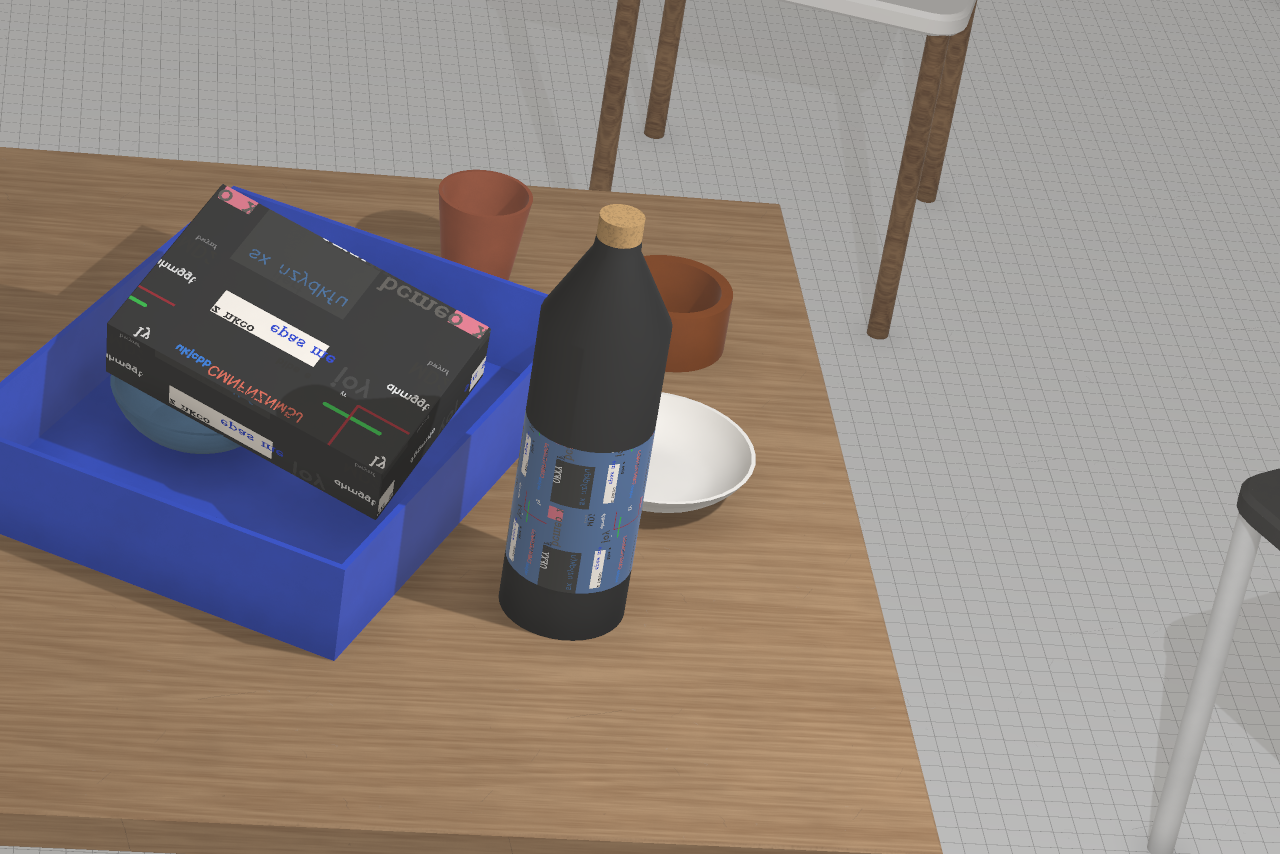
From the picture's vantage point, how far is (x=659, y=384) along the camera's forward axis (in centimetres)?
248.7

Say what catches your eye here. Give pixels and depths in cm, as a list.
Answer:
- box (297, 350): 262.4 cm
- bottle (587, 439): 247.9 cm

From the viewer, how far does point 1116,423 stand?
4.67 meters

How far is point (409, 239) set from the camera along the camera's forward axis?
9.803ft

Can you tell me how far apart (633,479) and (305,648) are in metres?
0.25

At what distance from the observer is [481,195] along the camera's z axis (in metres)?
2.94

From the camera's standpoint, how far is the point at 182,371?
102.79 inches

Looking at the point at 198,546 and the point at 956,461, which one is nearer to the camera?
the point at 198,546

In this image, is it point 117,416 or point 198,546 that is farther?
point 117,416

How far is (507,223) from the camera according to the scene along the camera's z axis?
9.459 ft

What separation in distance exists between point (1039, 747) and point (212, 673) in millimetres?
1763

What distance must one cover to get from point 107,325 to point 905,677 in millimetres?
1712

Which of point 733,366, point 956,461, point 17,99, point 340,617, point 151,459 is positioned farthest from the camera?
point 17,99

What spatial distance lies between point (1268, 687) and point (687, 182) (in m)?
1.19

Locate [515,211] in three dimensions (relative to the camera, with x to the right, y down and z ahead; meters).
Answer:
(-0.097, -0.168, 2.932)

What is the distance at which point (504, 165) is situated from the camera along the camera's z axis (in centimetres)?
499.7

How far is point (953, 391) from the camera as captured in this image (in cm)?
467.6

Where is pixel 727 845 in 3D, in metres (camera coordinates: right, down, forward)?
(0.056, 0.268, 2.410)
